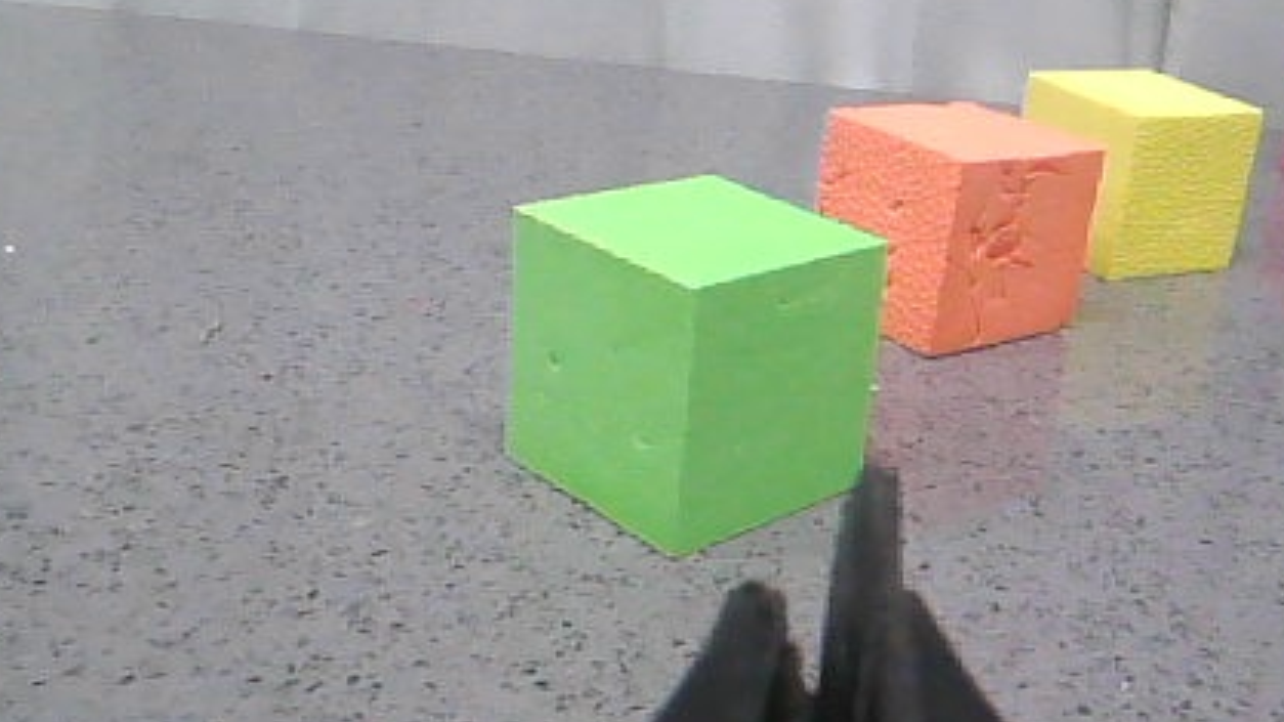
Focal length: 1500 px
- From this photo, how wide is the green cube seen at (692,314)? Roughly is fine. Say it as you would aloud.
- Eight centimetres.
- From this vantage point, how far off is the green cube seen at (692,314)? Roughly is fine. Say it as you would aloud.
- Thirty centimetres.
